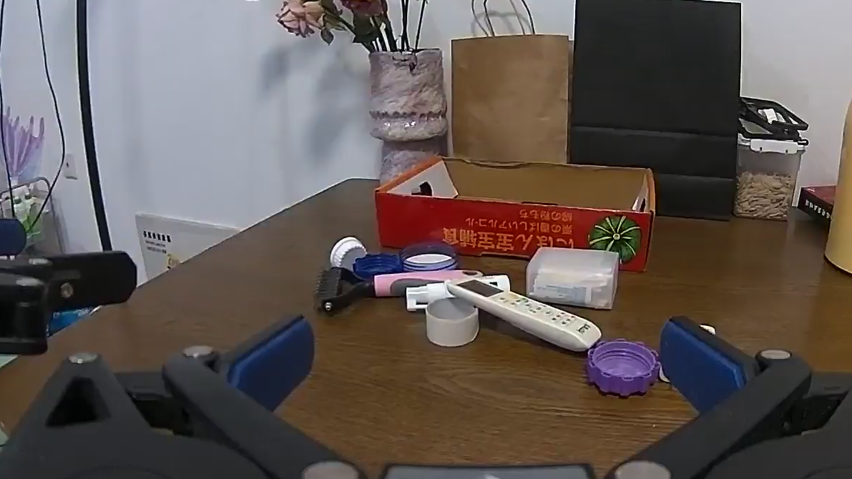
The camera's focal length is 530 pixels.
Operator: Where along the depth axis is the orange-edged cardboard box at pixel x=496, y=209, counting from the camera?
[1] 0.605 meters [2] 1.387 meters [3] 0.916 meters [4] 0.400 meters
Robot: [1] 0.605 meters
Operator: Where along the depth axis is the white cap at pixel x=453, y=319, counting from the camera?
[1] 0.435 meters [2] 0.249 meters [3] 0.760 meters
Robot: [1] 0.435 meters
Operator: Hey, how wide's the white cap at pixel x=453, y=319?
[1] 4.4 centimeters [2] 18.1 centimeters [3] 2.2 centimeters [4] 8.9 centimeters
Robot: [1] 4.4 centimeters
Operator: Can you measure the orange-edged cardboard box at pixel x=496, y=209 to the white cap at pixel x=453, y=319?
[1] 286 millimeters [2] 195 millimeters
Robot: [2] 195 millimeters
